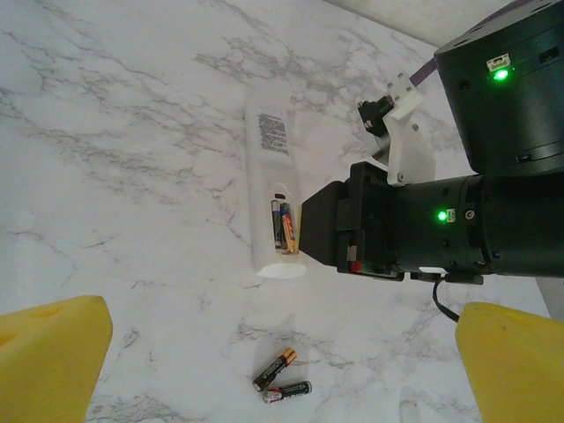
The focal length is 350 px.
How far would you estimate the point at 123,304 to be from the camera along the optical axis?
0.244 metres

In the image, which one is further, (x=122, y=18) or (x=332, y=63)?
(x=332, y=63)

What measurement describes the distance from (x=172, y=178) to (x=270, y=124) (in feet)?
0.386

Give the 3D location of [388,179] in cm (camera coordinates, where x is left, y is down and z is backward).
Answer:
(-6.9, -2.0, -22.0)

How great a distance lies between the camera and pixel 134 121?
295 millimetres

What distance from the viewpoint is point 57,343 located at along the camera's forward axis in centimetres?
7.5

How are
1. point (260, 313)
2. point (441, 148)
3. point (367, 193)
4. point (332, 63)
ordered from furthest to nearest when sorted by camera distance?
point (441, 148) → point (332, 63) → point (260, 313) → point (367, 193)

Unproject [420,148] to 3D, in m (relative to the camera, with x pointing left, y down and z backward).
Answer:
(-0.099, -0.043, -0.243)

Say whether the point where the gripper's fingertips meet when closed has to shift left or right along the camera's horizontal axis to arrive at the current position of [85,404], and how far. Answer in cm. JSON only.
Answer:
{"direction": "left", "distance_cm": 5.0}

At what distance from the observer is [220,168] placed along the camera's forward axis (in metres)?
0.325

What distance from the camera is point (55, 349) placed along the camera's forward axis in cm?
7.5

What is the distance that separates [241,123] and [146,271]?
0.178 meters

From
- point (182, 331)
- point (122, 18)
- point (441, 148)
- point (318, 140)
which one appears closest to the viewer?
point (182, 331)

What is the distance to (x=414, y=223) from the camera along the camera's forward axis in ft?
0.641

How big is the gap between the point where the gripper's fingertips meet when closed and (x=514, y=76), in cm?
12.3

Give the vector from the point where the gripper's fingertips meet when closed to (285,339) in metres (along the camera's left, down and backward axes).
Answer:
(-0.004, 0.084, -0.205)

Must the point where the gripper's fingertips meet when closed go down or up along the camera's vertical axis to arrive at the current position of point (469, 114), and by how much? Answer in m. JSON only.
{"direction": "up", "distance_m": 0.071}

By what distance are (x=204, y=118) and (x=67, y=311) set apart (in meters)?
0.279

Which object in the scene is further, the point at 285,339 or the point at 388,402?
the point at 388,402

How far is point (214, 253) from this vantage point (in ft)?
0.962

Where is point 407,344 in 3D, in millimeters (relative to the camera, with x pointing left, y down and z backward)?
(-138, 147, -375)

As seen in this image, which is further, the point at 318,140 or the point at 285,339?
the point at 318,140

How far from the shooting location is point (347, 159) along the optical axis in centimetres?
42.7

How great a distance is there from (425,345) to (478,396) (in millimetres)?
340

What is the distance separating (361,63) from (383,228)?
0.396 m

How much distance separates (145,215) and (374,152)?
181mm

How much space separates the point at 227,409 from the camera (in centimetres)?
25.6
